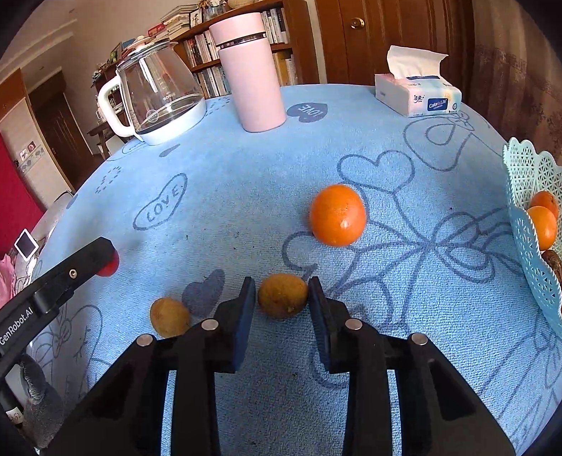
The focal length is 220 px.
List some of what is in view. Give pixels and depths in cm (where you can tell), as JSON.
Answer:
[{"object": "small brown fruit", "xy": [283, 295], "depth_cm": 10.9}, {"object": "pale blue lattice basket", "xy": [528, 223]}, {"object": "loose mandarin", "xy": [337, 214], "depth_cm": 12.5}]

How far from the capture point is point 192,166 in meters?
0.242

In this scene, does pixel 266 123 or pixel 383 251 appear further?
pixel 266 123

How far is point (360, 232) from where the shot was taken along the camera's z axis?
129mm

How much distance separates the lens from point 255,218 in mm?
173

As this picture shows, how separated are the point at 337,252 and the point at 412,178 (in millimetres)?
104

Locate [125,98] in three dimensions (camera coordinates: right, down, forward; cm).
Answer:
(-29.3, -24.5, 28.0)

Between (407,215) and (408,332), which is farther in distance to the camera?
(407,215)

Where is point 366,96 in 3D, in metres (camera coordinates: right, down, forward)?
(0.146, -0.226, 0.305)

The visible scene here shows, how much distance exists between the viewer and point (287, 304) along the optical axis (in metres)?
0.108

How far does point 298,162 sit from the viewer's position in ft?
0.680

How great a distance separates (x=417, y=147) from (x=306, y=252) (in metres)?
0.172

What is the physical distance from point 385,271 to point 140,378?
136 millimetres

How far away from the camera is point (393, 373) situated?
0.281 feet

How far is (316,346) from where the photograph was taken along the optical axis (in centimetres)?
10.5

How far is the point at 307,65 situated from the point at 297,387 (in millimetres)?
1212

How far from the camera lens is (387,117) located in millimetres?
245

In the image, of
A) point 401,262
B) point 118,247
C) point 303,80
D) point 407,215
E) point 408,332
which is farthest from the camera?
point 303,80
